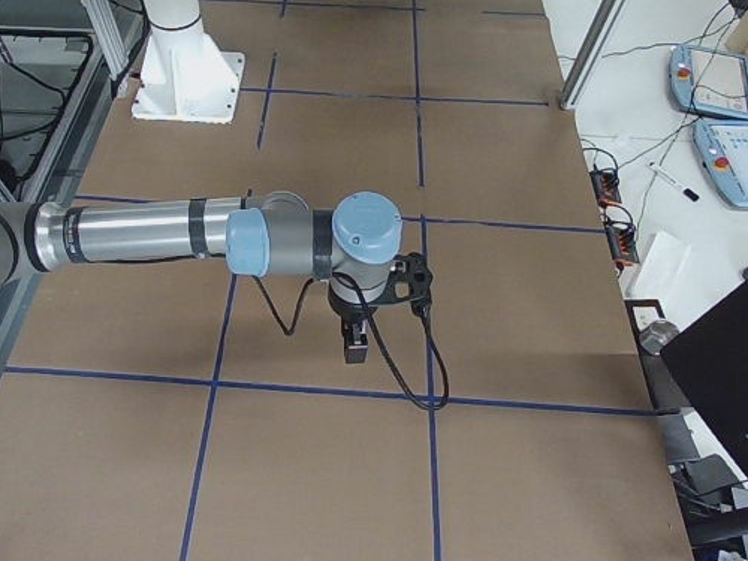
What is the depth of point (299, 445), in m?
0.960
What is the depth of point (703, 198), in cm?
140.3
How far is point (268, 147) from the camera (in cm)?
136.3
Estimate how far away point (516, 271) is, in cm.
116.1
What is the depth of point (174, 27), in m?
1.268
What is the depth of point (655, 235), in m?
1.323
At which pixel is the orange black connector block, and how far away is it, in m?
(620, 226), 1.294 m
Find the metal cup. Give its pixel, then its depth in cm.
(657, 332), 109.8 cm
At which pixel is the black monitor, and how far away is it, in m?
(739, 359), 0.823 m
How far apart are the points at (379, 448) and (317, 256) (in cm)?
50.4
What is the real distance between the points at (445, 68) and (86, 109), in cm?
177.8
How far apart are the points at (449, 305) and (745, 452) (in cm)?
51.9
